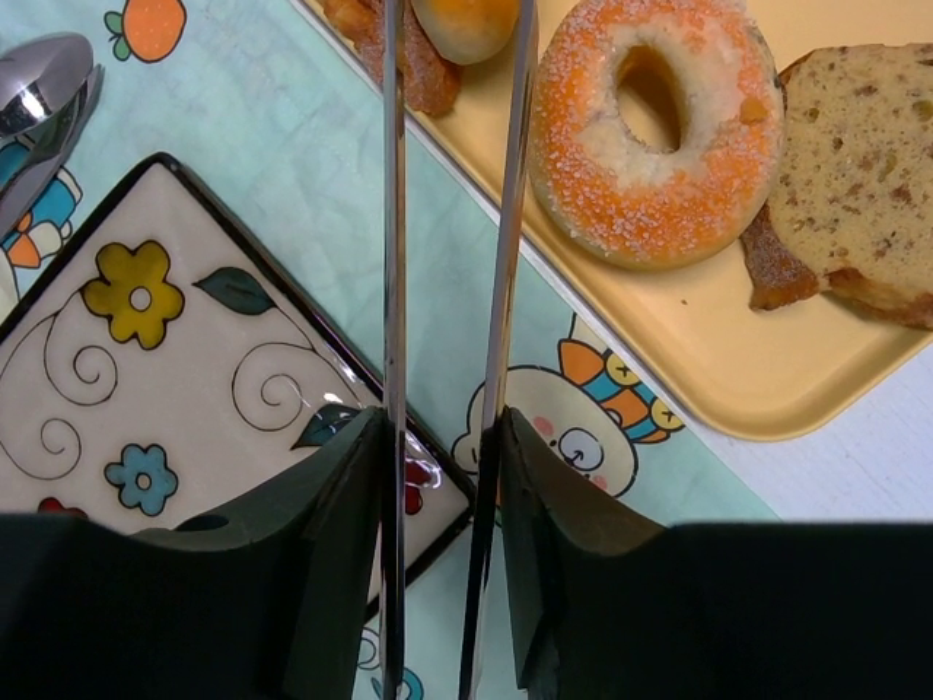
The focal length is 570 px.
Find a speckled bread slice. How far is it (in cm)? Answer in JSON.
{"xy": [860, 175], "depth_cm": 18.5}
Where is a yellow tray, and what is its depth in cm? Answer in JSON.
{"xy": [817, 394], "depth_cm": 21.4}
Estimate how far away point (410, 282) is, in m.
0.243
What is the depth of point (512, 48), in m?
0.225
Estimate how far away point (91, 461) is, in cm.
27.3
